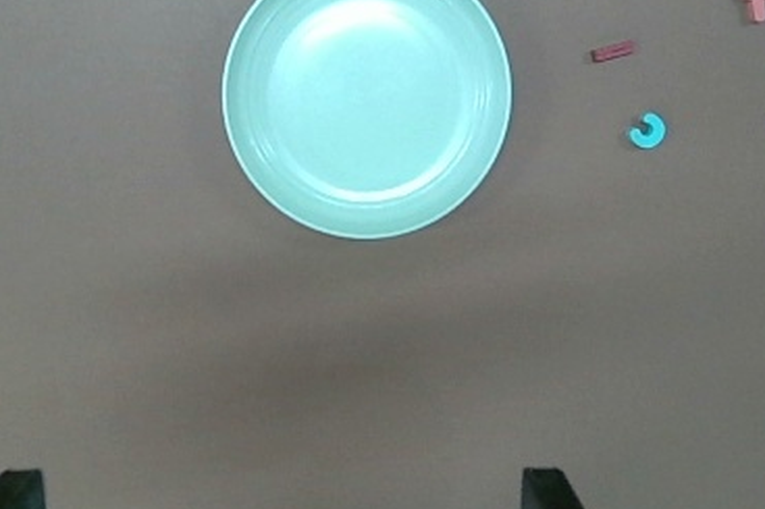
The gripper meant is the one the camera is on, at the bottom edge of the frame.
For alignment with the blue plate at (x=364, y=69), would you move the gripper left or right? That's right.
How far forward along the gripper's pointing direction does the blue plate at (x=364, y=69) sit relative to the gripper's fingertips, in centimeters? 41.5cm more.
